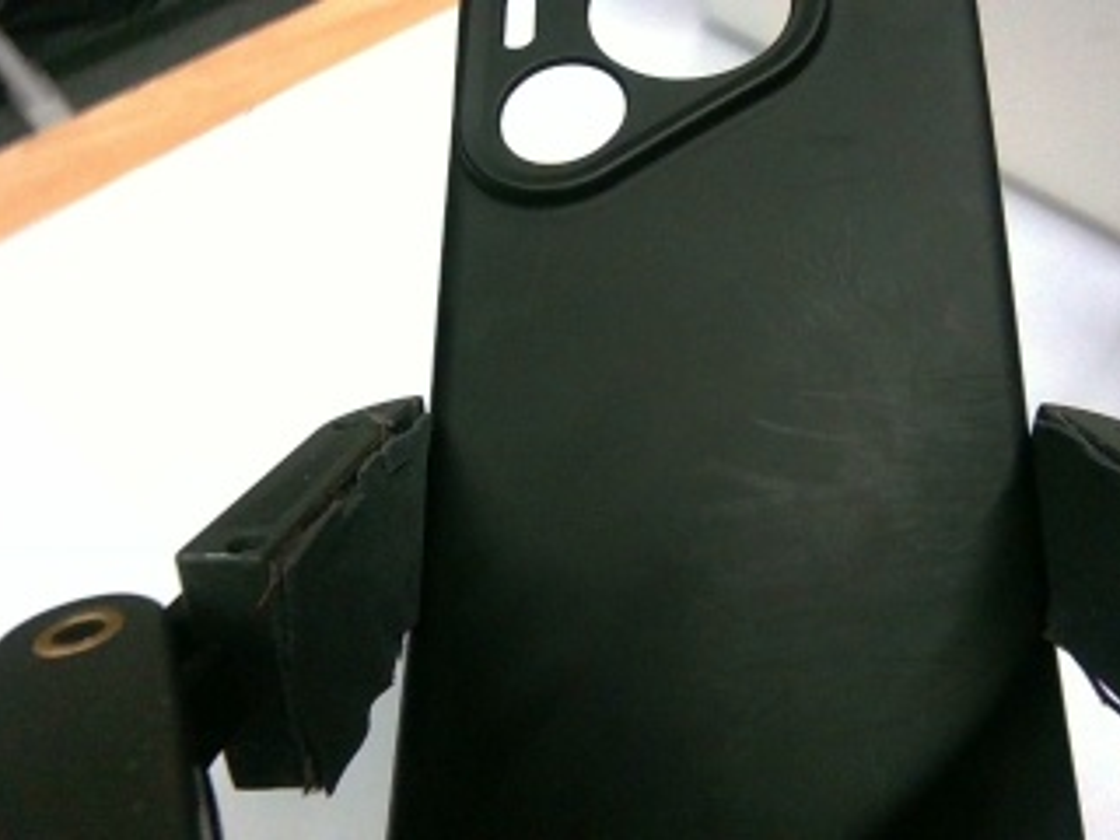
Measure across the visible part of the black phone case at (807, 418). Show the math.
Actual size ≈ 7.5 cm
Edges: (434, 416), (1022, 420)
Apparent size = √((1022 - 434)² + (420 - 416)²) = 588 px
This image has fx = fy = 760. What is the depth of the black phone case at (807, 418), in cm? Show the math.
Depth = focal length × actual size / apparent size = 760 × 7.5 / 588 = 9.7 cm
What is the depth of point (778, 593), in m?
0.091
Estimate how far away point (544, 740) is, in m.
0.089
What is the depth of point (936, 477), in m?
0.093
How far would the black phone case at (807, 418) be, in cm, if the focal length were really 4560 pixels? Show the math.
Depth = focal length × actual size / apparent size = 4560 × 7.5 / 588 = 58.2 cm
